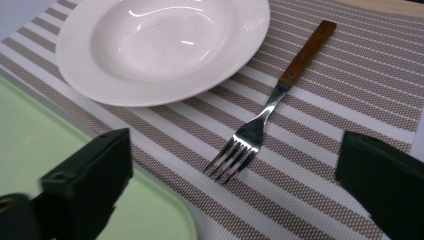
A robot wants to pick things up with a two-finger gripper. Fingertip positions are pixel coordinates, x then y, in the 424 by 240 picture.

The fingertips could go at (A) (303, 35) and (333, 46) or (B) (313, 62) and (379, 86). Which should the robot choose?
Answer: A

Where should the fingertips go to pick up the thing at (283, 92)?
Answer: [[285, 54], [321, 70]]

